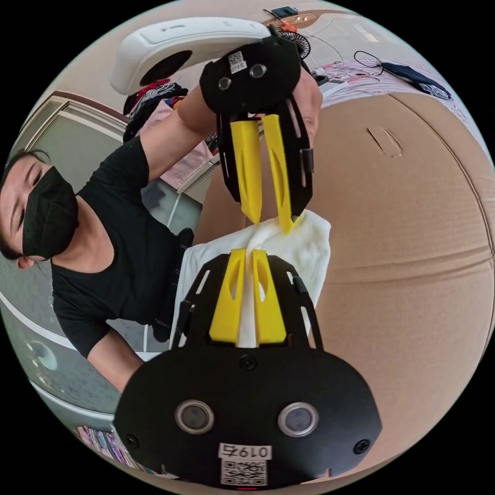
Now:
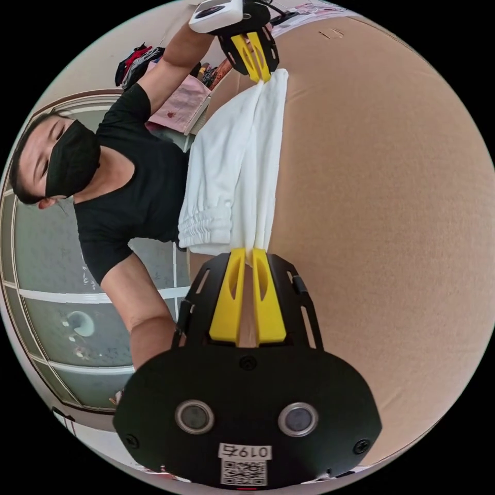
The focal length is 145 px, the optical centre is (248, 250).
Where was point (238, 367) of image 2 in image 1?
on the gripper
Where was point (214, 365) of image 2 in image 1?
on the gripper
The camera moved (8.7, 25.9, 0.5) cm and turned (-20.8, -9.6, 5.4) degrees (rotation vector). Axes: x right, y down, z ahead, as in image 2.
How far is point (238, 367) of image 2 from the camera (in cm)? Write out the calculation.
In image 1: it moves with the camera, so can't triangulate
Depth ≈ 4.4 cm
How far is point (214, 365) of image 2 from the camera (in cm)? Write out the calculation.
In image 1: it moves with the camera, so can't triangulate
Depth ≈ 4.3 cm
